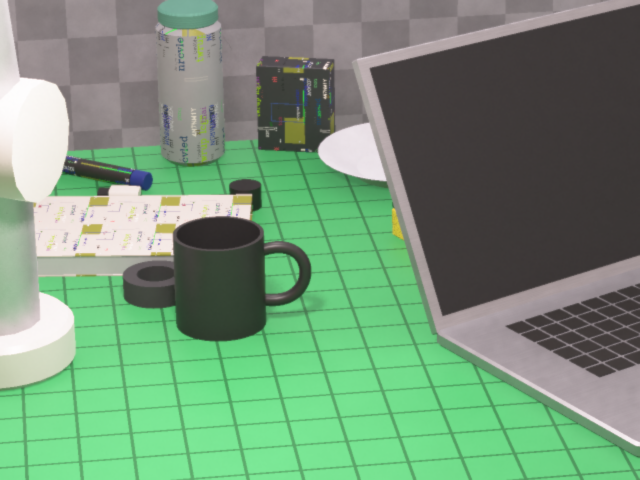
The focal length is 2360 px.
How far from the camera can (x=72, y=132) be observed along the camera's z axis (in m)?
2.564

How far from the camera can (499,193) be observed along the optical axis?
6.168ft

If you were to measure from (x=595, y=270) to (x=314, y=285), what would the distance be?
230mm

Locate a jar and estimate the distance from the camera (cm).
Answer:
(190, 82), 216.3 cm

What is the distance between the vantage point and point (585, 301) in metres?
1.875

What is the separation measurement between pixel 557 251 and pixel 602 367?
16.1 centimetres

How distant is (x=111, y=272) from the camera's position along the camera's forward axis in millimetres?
1968

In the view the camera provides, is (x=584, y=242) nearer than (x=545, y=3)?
Yes

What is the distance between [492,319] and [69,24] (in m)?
0.834

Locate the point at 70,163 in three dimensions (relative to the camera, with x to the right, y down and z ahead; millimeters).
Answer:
(-230, -70, 2174)

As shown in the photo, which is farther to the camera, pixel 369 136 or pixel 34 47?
pixel 34 47

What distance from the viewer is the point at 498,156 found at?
1885mm

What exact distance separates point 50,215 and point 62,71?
20.45 inches

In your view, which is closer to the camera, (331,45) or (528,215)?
(528,215)

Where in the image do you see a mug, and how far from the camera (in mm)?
[227,277], 1826 mm

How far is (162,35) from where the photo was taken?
215.6 cm

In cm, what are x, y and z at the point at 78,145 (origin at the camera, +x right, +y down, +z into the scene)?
(-26.3, -10.3, 257.1)

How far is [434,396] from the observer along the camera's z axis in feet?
5.749

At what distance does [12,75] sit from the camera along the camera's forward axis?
1711 mm
